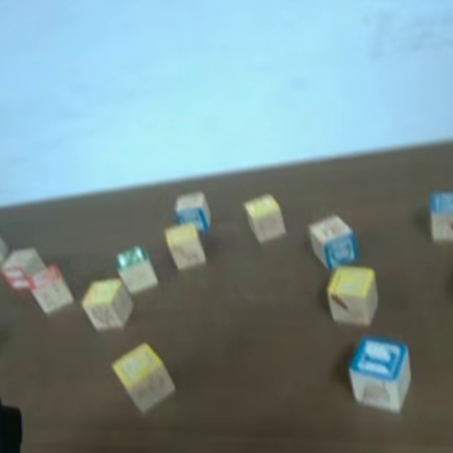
1. What's the yellow cube seen at (352, 291)'s width in centimeters? Digits only.
3.7
2. Range to the yellow block seen at (139, 362) in centimeters? Digits only.
37.2
